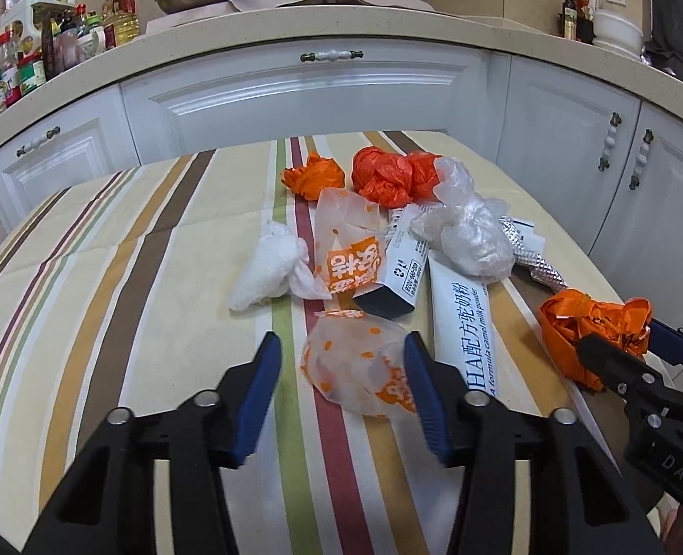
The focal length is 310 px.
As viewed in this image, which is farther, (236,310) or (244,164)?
(244,164)

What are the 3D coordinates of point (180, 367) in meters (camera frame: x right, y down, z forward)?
(-0.091, 0.052, 0.154)

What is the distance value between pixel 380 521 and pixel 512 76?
806 millimetres

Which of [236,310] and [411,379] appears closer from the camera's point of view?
[411,379]

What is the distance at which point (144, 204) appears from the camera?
0.303 meters

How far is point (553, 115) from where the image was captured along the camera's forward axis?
18.48 inches

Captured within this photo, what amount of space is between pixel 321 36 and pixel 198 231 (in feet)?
1.434

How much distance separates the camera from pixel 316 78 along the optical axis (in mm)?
492

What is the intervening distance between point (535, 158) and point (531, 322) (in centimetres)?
59.6

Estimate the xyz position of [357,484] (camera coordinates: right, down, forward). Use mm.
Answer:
(6, 89, 111)

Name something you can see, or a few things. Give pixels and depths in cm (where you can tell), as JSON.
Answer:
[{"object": "translucent orange-dotted bag", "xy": [353, 371], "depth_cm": 13.6}, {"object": "white milk-powder pouch", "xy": [464, 321], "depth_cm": 14.7}, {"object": "striped table", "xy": [118, 290], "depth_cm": 20.1}, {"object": "white tissue wad", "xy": [268, 269], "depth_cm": 17.0}, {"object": "foil wrapper", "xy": [539, 264], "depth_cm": 17.8}, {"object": "clear plastic bag", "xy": [474, 239]}]

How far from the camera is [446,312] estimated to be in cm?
15.3

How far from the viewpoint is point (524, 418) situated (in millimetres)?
72

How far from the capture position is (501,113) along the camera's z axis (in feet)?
2.011

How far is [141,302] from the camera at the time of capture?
7.50 inches

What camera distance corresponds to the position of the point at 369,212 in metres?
0.195

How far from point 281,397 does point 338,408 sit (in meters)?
0.029

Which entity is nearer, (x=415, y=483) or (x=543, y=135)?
(x=415, y=483)
